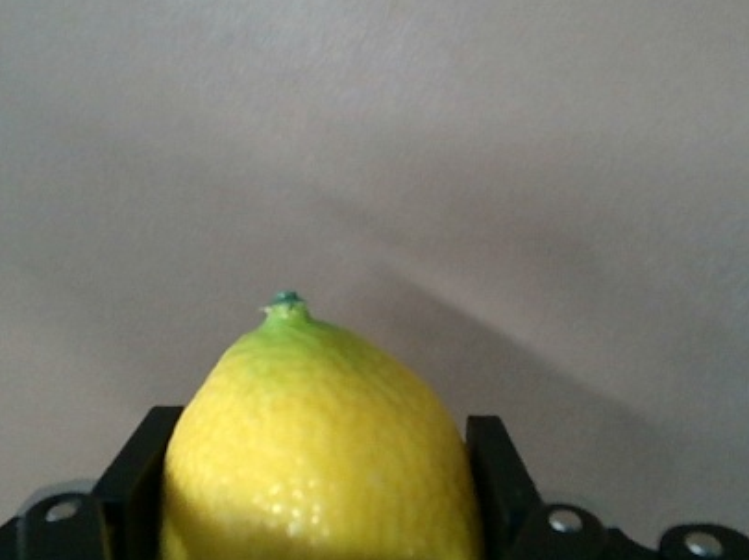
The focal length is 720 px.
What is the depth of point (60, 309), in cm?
22.4
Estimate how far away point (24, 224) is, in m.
0.223
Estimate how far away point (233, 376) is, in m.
0.131
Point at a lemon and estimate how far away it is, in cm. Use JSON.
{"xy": [319, 503], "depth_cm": 11.1}
